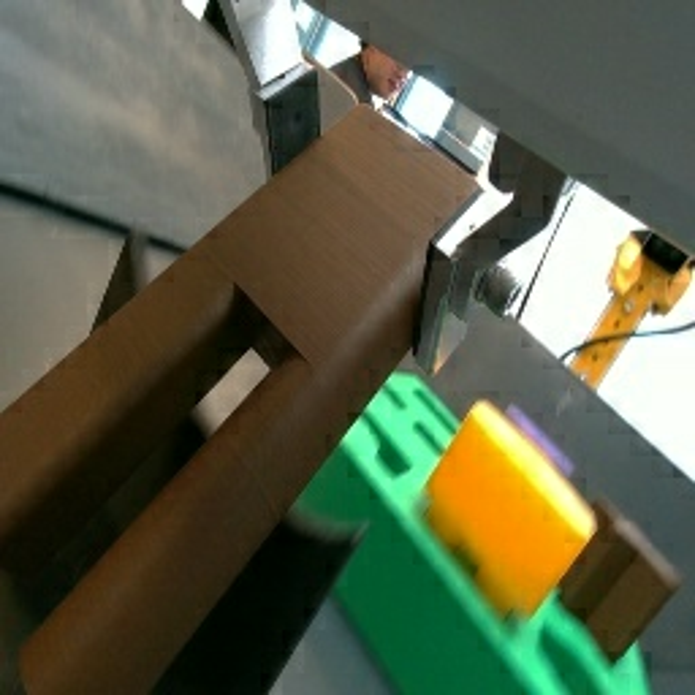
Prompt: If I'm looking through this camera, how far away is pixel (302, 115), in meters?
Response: 0.125

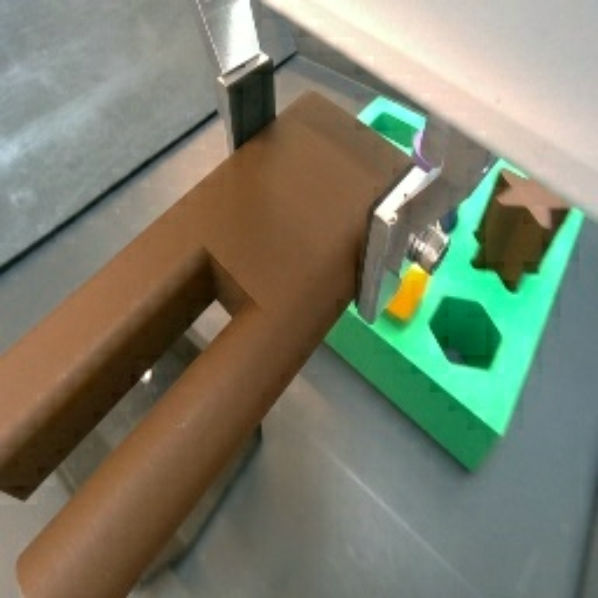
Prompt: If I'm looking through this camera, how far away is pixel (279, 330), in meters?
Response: 0.111

